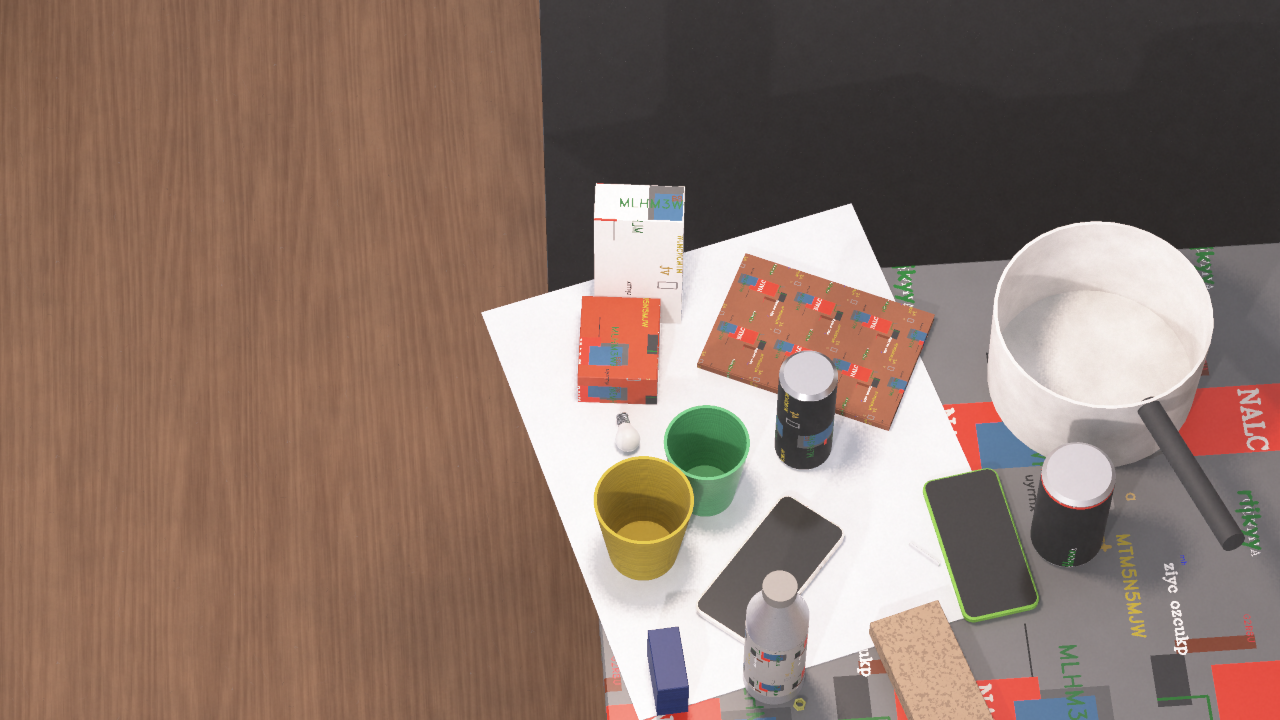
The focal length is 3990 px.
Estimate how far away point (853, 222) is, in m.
3.81
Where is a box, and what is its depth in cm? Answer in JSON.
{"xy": [619, 350], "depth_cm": 368.6}
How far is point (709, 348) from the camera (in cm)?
373.1
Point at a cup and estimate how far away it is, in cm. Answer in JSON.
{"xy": [643, 515], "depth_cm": 363.7}
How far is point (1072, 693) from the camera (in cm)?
356.1
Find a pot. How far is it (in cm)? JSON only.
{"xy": [1105, 351], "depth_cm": 373.9}
